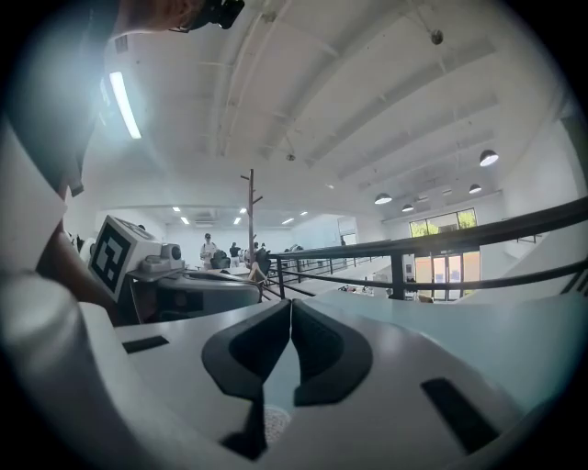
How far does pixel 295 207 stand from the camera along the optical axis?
178.99 inches

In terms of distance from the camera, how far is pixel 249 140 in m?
2.831

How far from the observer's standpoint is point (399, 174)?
393.7 cm

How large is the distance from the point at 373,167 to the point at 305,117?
2829 millimetres

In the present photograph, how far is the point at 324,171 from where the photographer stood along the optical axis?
452.8cm

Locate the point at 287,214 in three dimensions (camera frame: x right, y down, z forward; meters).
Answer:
(-0.255, -0.692, 5.138)

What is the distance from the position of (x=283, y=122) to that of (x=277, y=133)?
1.041ft

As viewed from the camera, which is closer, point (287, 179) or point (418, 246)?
point (418, 246)

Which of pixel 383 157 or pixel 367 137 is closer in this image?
pixel 367 137

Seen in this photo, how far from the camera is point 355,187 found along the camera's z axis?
520.9 cm

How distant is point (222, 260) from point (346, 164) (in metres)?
4.859

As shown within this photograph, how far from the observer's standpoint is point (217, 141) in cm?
250.9

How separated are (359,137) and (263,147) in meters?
2.577

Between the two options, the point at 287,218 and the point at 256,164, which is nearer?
the point at 256,164

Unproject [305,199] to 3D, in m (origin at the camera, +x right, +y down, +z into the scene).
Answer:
(0.384, -1.104, 4.514)

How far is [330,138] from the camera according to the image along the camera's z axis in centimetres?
319.9

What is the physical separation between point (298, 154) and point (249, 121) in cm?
166.5

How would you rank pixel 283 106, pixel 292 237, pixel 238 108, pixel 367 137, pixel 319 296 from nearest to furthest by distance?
pixel 319 296, pixel 238 108, pixel 283 106, pixel 367 137, pixel 292 237

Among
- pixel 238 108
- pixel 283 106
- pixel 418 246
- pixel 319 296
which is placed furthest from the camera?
pixel 283 106

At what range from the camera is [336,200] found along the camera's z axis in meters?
4.955

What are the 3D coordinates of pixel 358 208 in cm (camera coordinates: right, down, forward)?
(265.7, -98.3, 532.5)

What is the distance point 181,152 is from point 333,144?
392.6cm

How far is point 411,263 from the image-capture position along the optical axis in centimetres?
529.6
